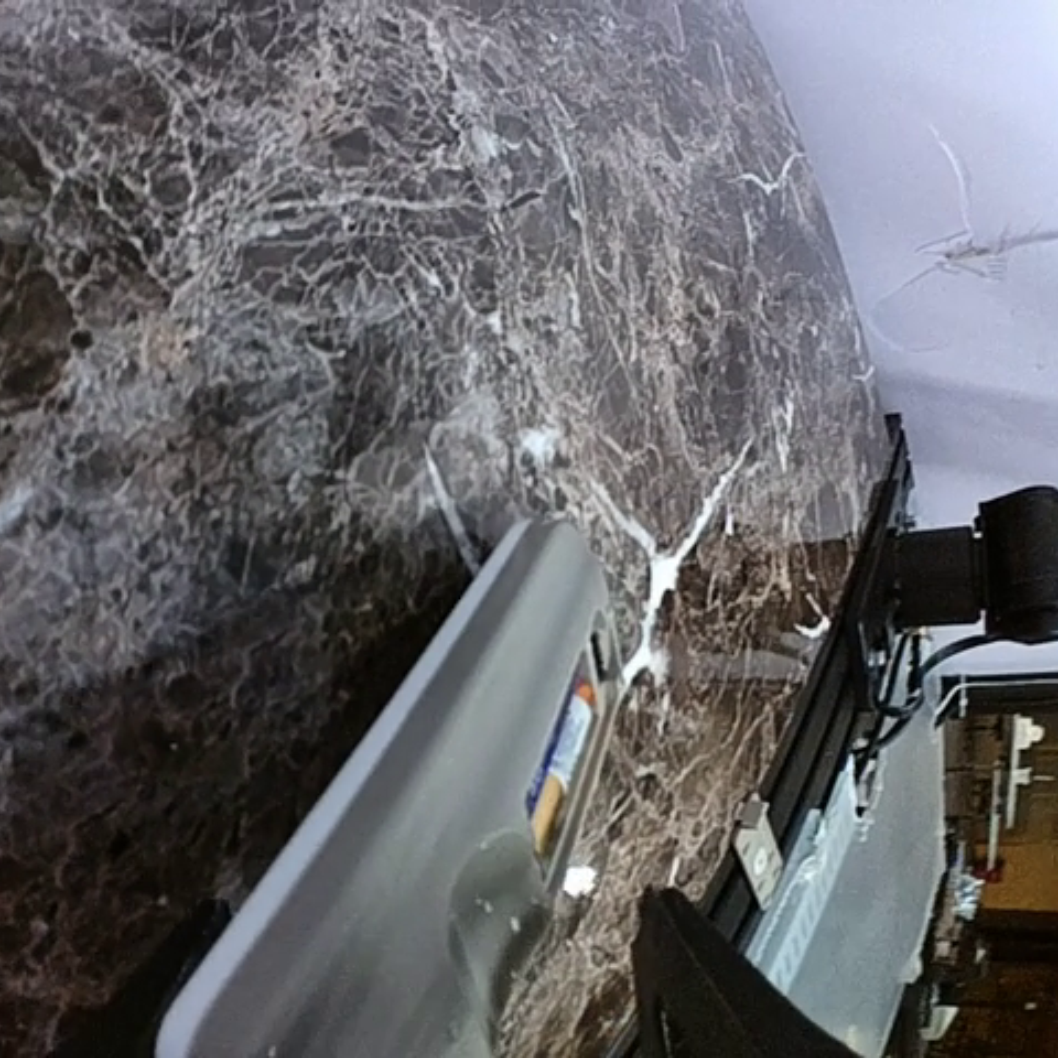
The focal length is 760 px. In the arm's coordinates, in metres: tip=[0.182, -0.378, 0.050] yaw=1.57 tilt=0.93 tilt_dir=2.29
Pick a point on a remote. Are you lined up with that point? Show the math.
Remote: at (400, 860)
Spot straight below the gripper: (282, 871)
Offset right in the image: about -0.015 m (measured parallel to the ground, though from here the point appears right of the landing spot)
Offset up in the image: about 0.016 m
Image right, in the arm's axes = (cos(yaw), sin(yaw)) = (cos(1.57), sin(1.57)) = (0.001, 1.000)
Image up, in the arm's axes = (-sin(yaw), cos(yaw)) = (-1.000, 0.001)
Move = offset right * image right + offset up * image up = -0.015 * (0.001, 1.000) + 0.016 * (-1.000, 0.001) = (-0.016, -0.015) m
New position = tip + move = (0.182, -0.378) + (-0.016, -0.015) = (0.166, -0.393) m
Distance to move = sqrt((-0.016)^2 + (-0.015)^2) = 0.022 m
Lined up (within 0.02 m)? 0.022 >= 0.02, so no
